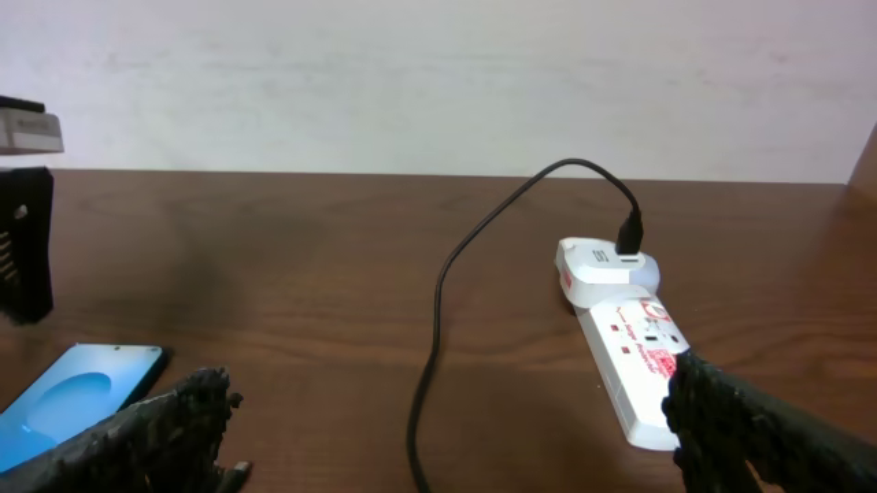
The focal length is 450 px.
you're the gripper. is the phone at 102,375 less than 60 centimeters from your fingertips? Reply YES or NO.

YES

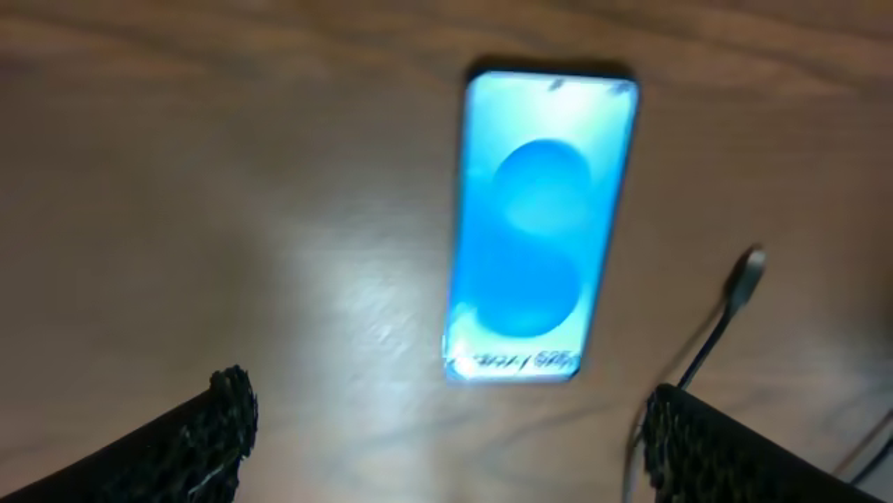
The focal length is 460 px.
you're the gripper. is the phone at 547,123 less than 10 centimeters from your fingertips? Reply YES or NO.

NO

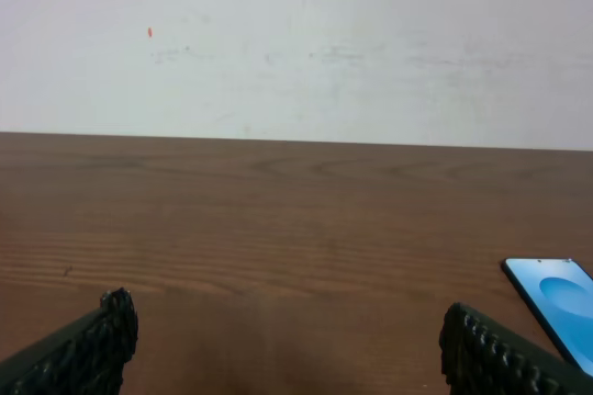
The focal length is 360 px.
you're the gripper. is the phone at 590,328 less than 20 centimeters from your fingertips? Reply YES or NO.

NO

